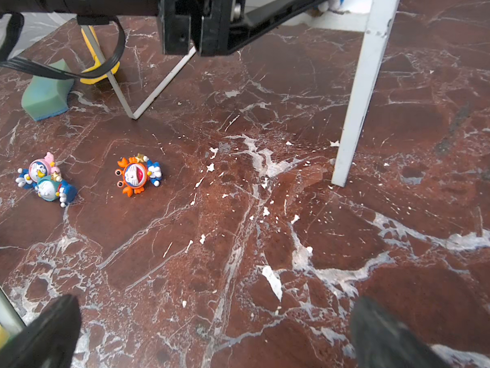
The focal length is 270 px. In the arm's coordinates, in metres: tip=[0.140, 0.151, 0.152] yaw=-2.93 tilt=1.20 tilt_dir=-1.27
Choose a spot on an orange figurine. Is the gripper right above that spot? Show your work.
Orange figurine: at (137, 175)
Spot straight below the gripper: (253, 362)
Offset right in the picture ≈ -0.110 m
Offset up in the picture ≈ 0.160 m
Picture right, in the arm's axes = (cos(yaw), sin(yaw)) = (cos(-2.93), sin(-2.93)) = (-0.978, -0.210)
Picture up, in the arm's axes = (-sin(yaw), cos(yaw)) = (0.210, -0.978)
Move = offset right × picture right + offset up × picture up = -0.110 × (-0.978, -0.210) + 0.160 × (0.210, -0.978) = (0.141, -0.133) m
Goal = tip + move = (0.140, 0.151) + (0.141, -0.133) = (0.281, 0.018) m
Length of the move = √(0.141² + (-0.133)²) = 0.194 m
Lined up (within 0.02 m)? 0.194 ≥ 0.02, so no
